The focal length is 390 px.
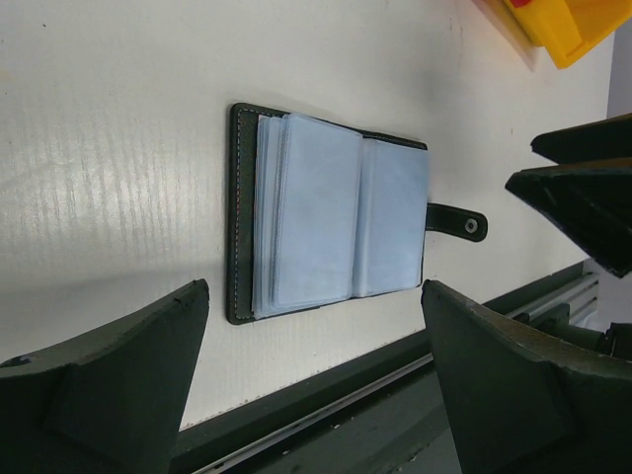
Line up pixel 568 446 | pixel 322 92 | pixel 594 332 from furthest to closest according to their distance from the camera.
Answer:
pixel 594 332 → pixel 322 92 → pixel 568 446

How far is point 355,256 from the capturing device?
9.06 inches

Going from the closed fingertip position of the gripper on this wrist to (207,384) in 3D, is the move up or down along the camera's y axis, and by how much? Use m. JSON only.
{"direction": "down", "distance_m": 0.049}

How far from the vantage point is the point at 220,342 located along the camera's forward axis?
0.183 m

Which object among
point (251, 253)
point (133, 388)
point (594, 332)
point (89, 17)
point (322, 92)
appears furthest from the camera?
point (594, 332)

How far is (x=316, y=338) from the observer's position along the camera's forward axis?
0.743 feet

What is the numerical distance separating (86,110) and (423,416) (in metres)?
0.308

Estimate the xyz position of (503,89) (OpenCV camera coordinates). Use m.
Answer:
(0.173, -0.144, 0.360)

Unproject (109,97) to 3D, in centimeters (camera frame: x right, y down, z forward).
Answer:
(-7.6, -5.3, 14.0)

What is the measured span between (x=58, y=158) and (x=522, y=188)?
0.234 meters

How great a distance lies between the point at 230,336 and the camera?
0.186m

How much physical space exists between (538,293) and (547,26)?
12.69 inches

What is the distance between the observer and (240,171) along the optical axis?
177 mm

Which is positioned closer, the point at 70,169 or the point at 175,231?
the point at 70,169

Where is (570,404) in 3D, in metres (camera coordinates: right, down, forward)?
(0.041, 0.026, 0.062)

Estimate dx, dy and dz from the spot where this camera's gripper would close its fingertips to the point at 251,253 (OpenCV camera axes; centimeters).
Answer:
(-3.0, -1.2, 3.5)

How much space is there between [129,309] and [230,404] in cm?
7.2

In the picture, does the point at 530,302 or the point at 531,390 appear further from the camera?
the point at 530,302

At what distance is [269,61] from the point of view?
18.4cm

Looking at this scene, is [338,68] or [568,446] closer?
[568,446]

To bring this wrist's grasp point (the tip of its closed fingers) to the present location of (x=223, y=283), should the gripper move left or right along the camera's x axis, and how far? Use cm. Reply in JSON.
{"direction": "left", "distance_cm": 4.2}

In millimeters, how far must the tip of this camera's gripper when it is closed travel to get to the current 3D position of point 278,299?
46

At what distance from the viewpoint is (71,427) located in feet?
0.222

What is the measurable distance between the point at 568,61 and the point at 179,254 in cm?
40.9

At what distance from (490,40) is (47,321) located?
0.375 m

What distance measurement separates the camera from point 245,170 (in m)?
0.178

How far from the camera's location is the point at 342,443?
0.818ft
